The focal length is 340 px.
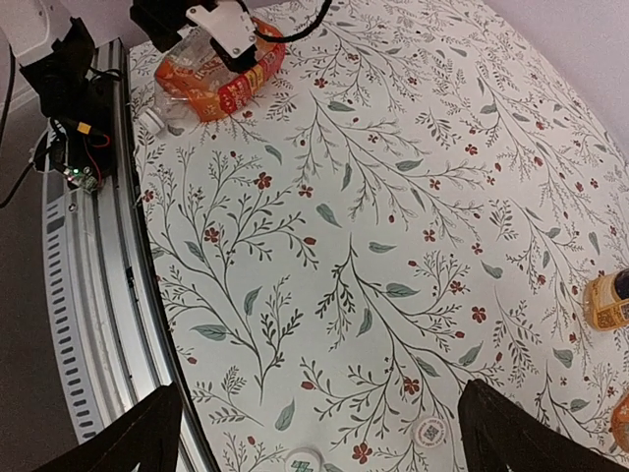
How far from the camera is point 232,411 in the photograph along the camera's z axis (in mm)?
255

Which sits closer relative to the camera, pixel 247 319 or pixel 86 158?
pixel 247 319

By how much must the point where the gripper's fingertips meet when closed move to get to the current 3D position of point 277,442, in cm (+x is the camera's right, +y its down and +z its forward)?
(-3.4, 12.5, 15.3)

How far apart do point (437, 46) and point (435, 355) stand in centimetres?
45.0

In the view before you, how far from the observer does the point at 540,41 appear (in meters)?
0.48

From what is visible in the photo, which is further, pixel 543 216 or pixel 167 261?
pixel 543 216

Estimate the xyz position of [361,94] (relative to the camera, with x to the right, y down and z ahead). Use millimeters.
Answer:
(57, -175, 396)

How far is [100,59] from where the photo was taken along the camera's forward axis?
1.417ft

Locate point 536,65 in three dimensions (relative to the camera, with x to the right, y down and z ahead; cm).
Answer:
(39.5, -30.2, 45.9)

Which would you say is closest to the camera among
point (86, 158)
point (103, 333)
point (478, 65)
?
point (103, 333)

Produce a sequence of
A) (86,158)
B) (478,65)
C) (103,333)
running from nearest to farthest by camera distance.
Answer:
(103,333)
(86,158)
(478,65)

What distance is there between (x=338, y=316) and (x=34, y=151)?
0.47 metres

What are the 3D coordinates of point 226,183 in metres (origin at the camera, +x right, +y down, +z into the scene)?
(-0.094, -0.053, 0.341)

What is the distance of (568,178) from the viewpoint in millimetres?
362

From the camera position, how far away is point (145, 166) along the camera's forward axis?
0.35 meters

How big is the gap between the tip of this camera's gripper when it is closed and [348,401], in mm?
194

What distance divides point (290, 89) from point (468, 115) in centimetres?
23.4

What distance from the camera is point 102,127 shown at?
35.8 cm

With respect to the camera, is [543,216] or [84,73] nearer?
[84,73]

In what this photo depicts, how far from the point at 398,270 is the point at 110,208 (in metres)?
0.32

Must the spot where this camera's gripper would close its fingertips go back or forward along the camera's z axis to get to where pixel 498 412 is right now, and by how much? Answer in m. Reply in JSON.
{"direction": "back", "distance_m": 0.024}

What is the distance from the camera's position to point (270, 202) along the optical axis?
333 millimetres

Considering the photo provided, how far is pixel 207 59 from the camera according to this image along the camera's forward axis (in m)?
0.33

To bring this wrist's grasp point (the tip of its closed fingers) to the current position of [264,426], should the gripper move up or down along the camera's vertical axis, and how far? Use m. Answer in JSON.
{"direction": "down", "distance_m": 0.111}

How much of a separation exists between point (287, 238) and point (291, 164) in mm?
85

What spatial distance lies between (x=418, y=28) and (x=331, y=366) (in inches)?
20.55

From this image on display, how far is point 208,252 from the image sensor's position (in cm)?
31.1
